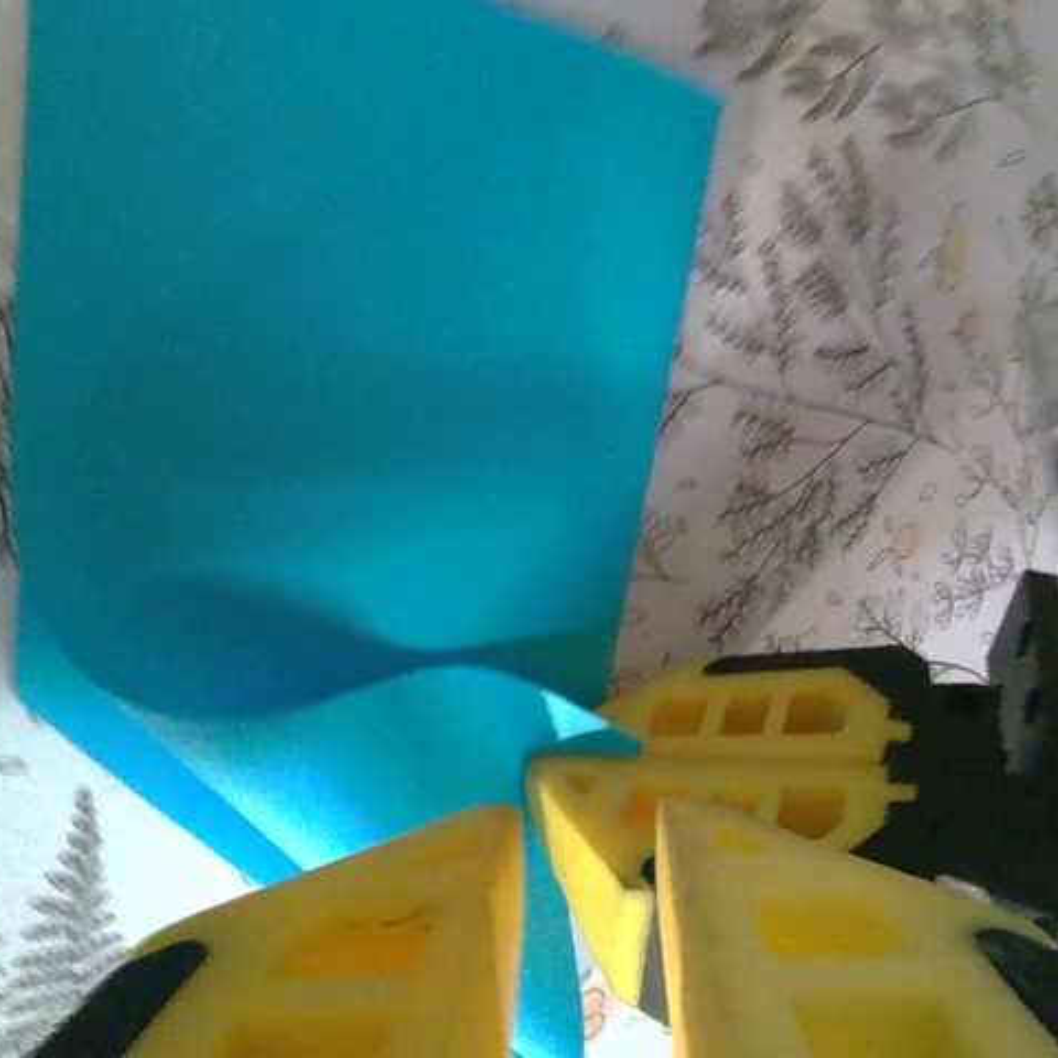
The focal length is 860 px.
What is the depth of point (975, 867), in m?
0.109
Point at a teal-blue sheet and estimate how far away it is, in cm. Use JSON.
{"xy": [353, 265], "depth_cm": 12.1}
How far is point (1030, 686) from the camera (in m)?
0.136
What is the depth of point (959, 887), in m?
0.108
